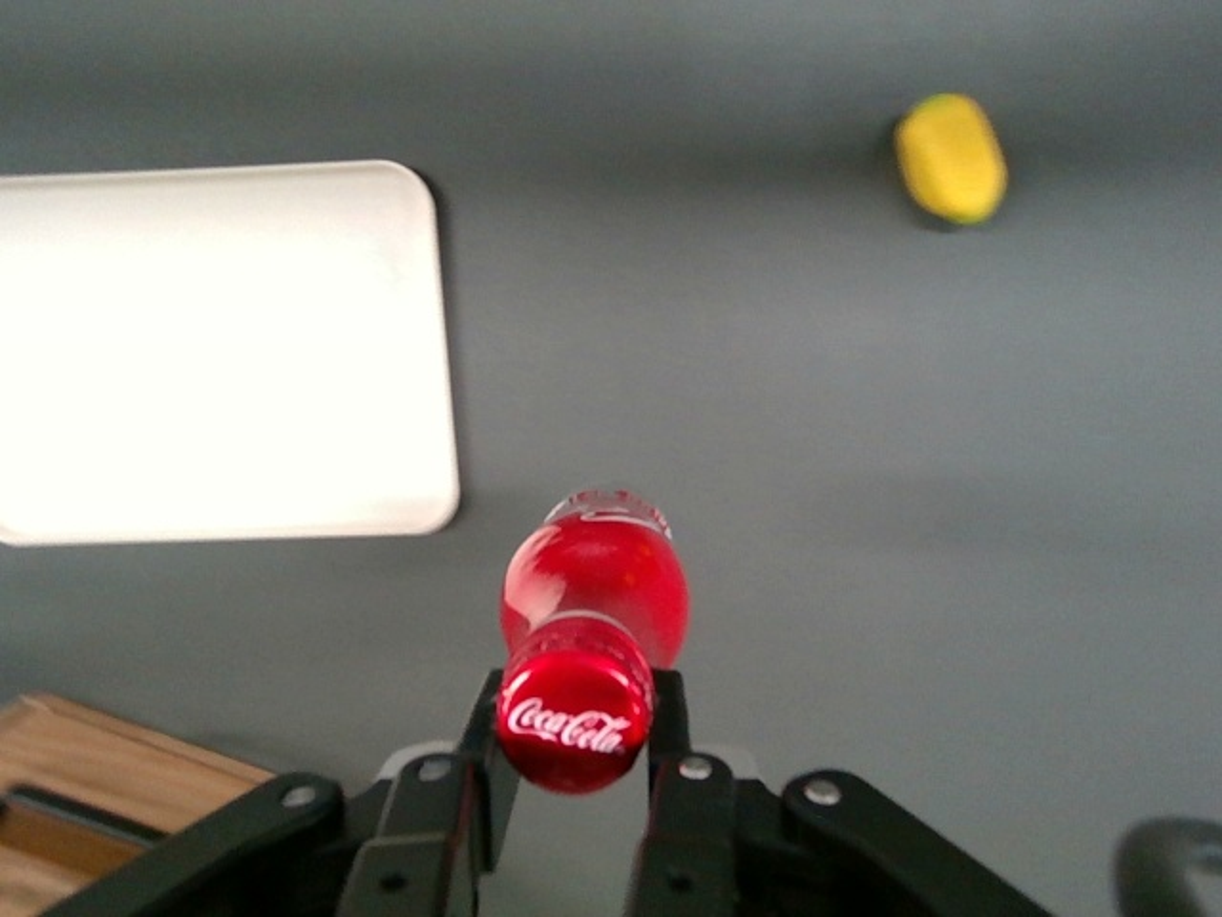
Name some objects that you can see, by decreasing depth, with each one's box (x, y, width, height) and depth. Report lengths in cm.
brown wooden box: [0, 695, 271, 222], 56.7 cm
white tray: [0, 162, 458, 382], 53.8 cm
yellow lemon: [895, 94, 111, 131], 45.8 cm

